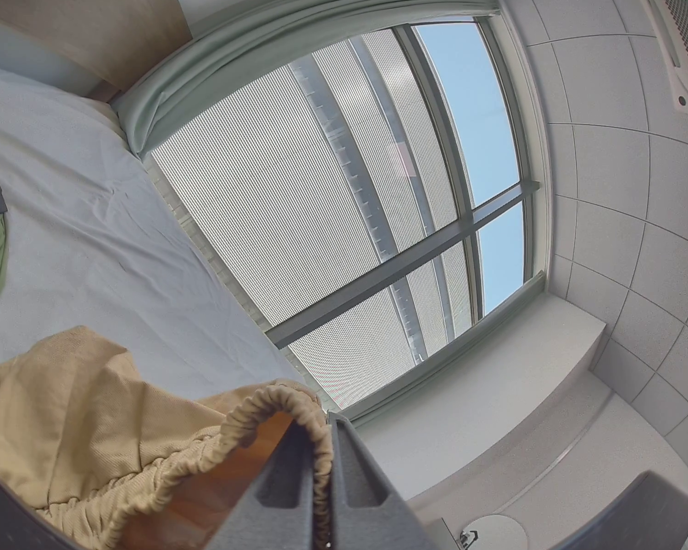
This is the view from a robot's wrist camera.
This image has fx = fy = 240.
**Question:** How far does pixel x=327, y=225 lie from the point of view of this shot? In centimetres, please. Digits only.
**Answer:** 138.6

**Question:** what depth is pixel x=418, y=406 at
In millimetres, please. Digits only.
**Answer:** 1807

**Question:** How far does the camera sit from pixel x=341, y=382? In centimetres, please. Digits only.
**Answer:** 178.7

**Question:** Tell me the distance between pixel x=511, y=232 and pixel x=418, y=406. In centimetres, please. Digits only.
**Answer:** 181.3

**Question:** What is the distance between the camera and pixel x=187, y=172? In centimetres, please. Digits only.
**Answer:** 96.1

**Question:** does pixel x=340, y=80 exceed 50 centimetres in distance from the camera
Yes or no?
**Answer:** yes

